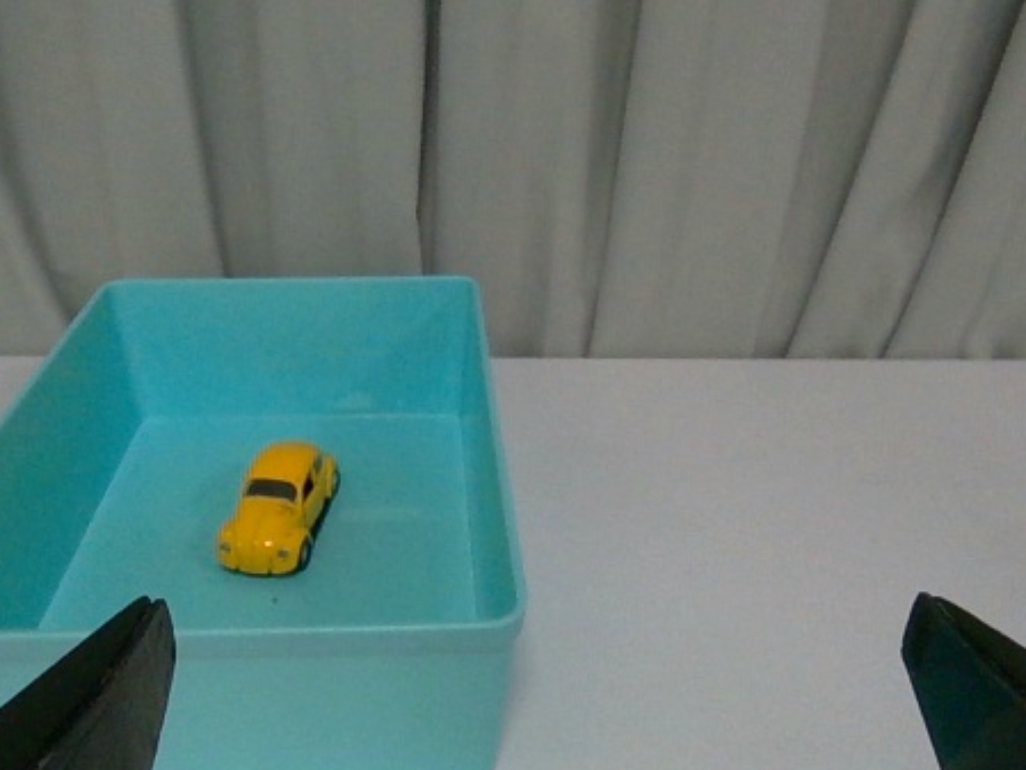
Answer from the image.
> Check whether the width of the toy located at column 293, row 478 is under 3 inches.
yes
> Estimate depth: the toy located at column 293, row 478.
about 19.1 inches
